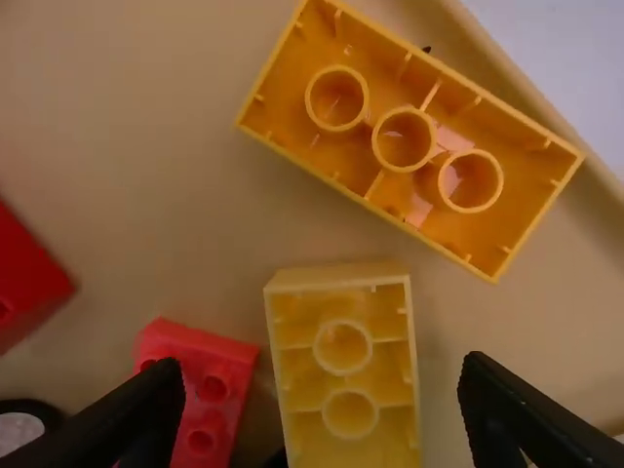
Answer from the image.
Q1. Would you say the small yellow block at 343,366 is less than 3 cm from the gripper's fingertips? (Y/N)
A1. Y.

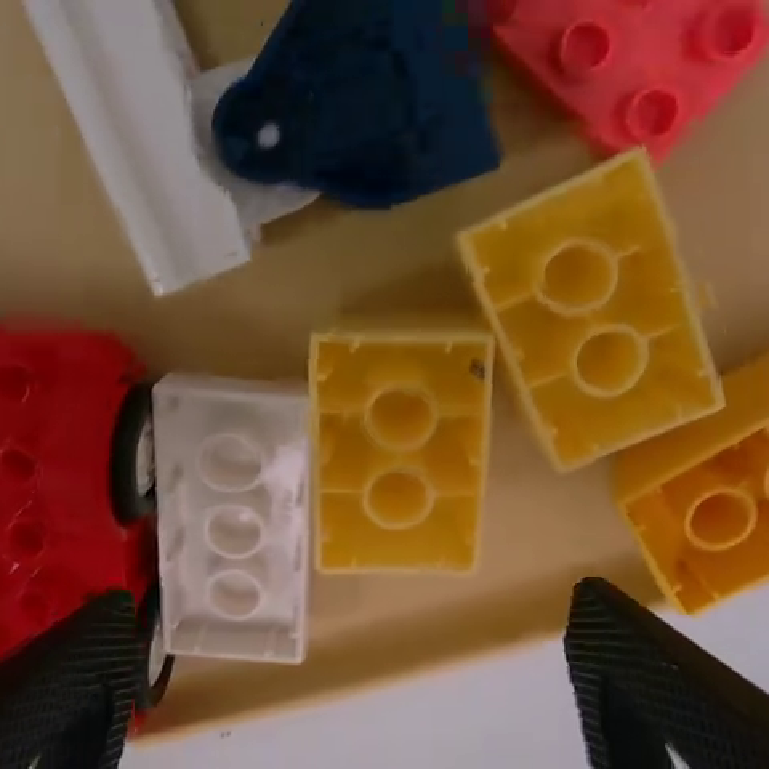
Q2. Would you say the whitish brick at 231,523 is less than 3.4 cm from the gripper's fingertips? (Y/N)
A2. N.

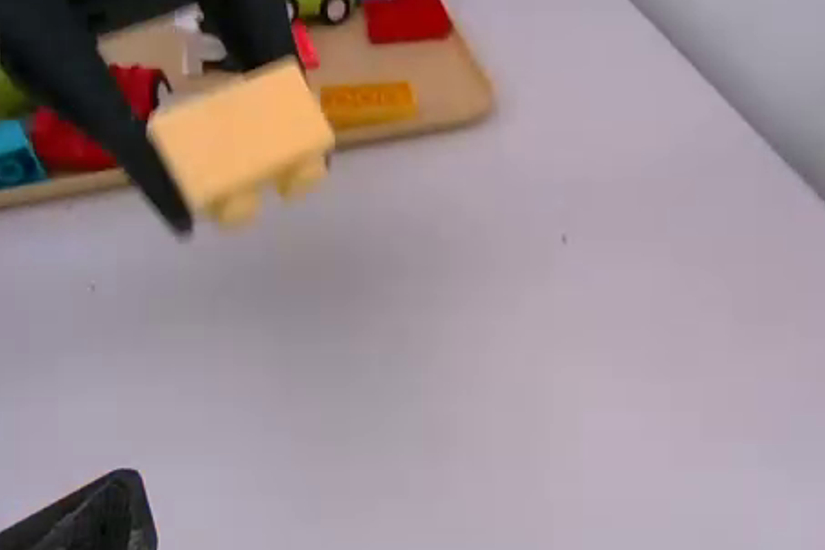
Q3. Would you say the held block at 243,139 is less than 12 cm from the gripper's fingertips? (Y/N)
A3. Y.

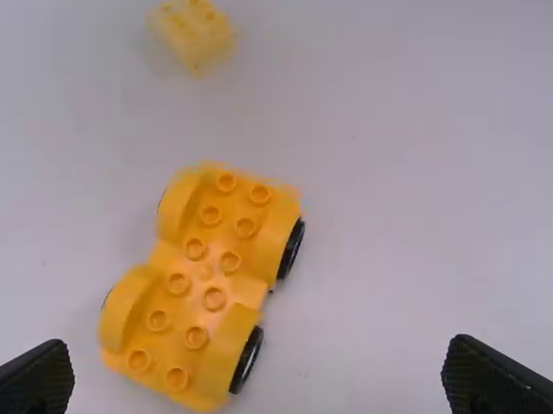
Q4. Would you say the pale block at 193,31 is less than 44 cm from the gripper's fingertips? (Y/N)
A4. Y.

